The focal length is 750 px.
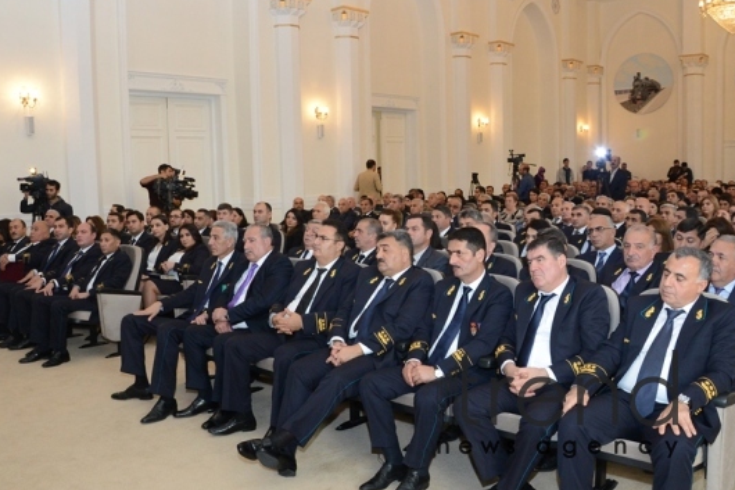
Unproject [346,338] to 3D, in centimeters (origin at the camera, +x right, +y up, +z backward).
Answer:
(-13, -55, -438)

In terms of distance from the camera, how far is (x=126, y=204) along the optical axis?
1076cm

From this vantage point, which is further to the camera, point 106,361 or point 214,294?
point 106,361

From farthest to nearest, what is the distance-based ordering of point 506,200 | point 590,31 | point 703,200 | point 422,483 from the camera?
point 590,31 → point 506,200 → point 703,200 → point 422,483

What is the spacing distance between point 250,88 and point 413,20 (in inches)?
191

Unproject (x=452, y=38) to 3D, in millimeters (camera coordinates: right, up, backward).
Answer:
(1771, 4290, -15569)

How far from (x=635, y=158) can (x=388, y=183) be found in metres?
9.21

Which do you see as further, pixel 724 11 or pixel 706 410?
pixel 724 11

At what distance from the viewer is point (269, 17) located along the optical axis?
1217 centimetres

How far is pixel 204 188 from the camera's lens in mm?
12379

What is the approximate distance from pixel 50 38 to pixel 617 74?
52.5 feet

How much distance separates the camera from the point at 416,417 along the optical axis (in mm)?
3615

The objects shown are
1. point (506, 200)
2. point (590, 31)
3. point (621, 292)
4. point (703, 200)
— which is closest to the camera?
point (621, 292)

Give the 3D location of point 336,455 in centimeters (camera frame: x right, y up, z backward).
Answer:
(-17, -118, -416)

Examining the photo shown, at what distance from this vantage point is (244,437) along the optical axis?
4.46m

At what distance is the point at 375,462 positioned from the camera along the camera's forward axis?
4.06 metres

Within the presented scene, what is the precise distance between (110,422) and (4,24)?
6787 mm

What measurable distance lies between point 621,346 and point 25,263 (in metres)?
6.22

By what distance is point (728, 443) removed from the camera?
9.83 ft

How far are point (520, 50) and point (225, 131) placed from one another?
9.21 m

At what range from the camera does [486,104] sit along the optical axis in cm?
1693

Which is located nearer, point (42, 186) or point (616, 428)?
point (616, 428)

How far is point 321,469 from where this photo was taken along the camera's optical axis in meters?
3.96
